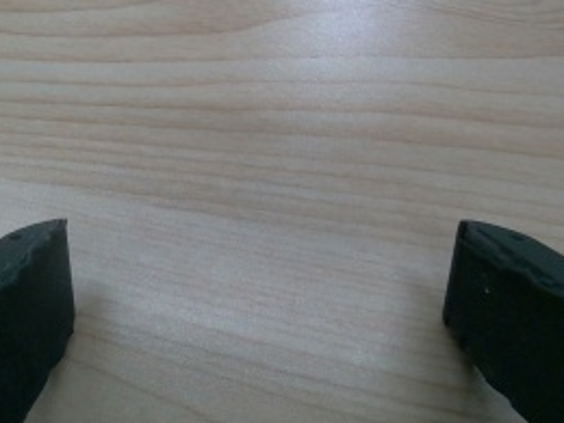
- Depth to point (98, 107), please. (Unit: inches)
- 4.9 inches
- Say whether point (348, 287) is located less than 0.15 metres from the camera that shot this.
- yes
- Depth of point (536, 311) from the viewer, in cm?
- 7.3 centimetres
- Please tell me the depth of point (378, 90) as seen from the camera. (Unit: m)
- 0.137 metres
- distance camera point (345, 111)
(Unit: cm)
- 13.2 centimetres
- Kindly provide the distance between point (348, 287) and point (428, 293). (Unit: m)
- 0.018 metres
